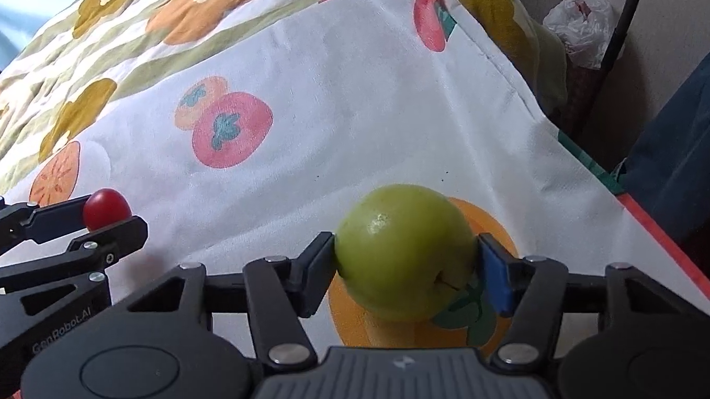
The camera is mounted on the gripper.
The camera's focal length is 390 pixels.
Q1. Roughly how far is the fruit-print cloth seen at [247, 154] from the green apple seen at [404, 248] in the actual scene?
Options: 0.29 meters | 0.14 meters
A1. 0.14 meters

Q2. Is the breadth of the green apple seen at [404, 248] smaller than 0.03 meters?
Options: Yes | No
A2. No

Q3. Farther one, the green apple seen at [404, 248] or the fruit-print cloth seen at [247, 154]?
Options: the fruit-print cloth | the green apple
A3. the fruit-print cloth

